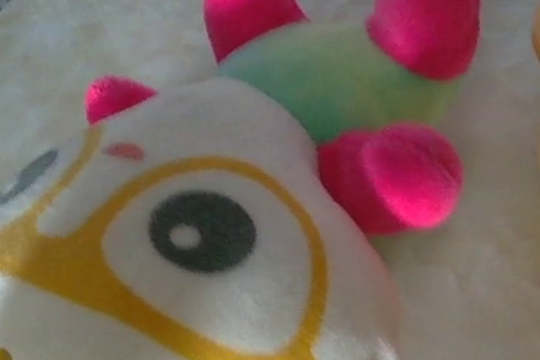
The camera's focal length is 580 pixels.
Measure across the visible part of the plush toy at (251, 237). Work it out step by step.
Physical size: about 9.8 cm
Opposite edges: (29, 163), (395, 286)
Apparent size = sqrt((395 - 29)^2 + (286 - 163)^2) = 386 px
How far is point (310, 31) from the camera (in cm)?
19.7
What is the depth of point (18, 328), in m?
0.108
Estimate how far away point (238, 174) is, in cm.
13.1
